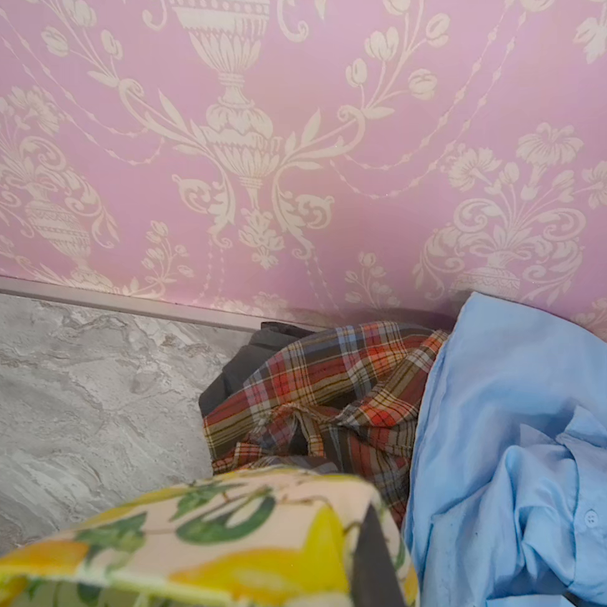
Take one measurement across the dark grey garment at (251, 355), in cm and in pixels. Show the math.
True size: about 12.7 cm
Endpoints: (199, 396), (291, 325)
Apparent size = sqrt((291 - 199)^2 + (396 - 325)^2) = 116 px
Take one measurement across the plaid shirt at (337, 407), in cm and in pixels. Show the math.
True size: about 17.3 cm
Endpoints: (244, 385), (416, 427)
Apparent size = sqrt((416 - 244)^2 + (427 - 385)^2) = 177 px
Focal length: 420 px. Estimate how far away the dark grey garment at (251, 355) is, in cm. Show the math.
Distance from the camera = focal length * true size / apparent size = 420 * 12.7 / 116 = 46.0 cm
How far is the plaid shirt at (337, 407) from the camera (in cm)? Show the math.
Distance from the camera = focal length * true size / apparent size = 420 * 17.3 / 177 = 41.1 cm
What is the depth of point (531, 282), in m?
0.487
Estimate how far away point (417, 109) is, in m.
0.358
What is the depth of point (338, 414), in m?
0.398
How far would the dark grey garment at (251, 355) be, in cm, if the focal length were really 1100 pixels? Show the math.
Distance from the camera = focal length * true size / apparent size = 1100 * 12.7 / 116 = 120.4 cm
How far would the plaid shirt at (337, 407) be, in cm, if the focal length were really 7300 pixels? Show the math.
Distance from the camera = focal length * true size / apparent size = 7300 * 17.3 / 177 = 713.5 cm
